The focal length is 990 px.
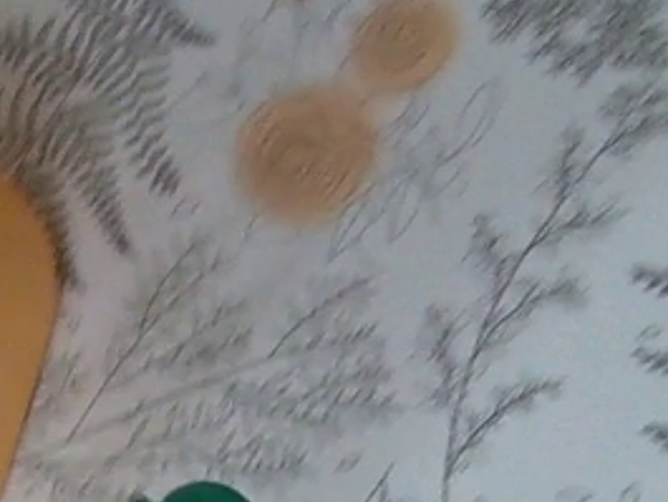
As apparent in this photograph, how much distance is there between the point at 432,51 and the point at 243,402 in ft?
0.352

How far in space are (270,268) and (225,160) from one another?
35 mm

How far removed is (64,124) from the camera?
0.292 meters

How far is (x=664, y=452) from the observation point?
234 millimetres

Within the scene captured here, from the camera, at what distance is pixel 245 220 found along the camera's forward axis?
27.2cm

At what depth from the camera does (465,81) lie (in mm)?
265

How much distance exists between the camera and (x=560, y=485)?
9.37 inches

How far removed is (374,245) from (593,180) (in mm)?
58

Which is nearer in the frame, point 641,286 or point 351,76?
point 641,286

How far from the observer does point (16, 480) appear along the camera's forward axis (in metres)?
0.271

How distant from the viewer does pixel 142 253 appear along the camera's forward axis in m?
0.277

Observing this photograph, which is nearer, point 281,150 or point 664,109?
point 664,109

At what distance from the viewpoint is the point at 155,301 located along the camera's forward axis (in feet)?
0.894

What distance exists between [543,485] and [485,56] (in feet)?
0.365

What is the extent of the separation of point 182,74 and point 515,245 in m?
0.108

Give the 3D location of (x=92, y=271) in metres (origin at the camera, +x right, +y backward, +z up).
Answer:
(-0.070, -0.279, -0.006)

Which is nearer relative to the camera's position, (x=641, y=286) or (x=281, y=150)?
(x=641, y=286)

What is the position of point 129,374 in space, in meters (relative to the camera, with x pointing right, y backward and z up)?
(-0.057, -0.270, -0.034)

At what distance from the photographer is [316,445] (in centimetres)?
25.4

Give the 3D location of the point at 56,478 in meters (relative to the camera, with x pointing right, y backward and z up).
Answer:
(-0.077, -0.268, -0.063)

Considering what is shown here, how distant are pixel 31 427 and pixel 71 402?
0.014m
